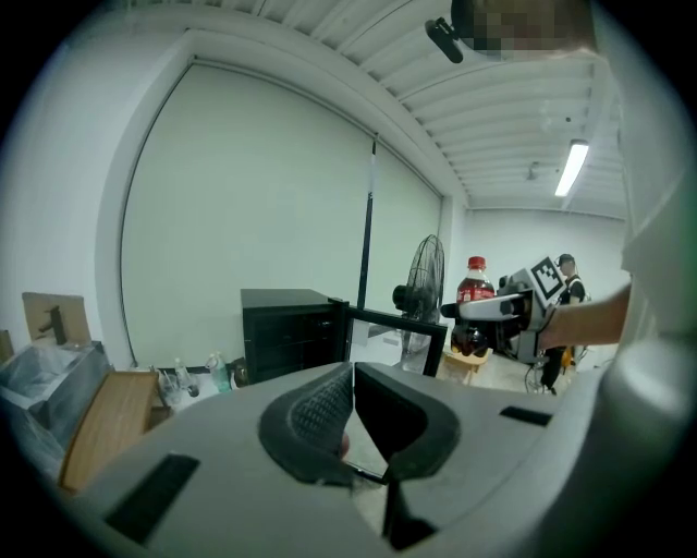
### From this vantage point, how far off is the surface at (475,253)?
278.1 cm

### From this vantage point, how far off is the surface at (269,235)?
100.1 cm

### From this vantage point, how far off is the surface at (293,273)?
113.4 cm

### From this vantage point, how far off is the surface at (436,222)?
251.0 cm

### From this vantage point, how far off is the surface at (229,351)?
87.8 cm

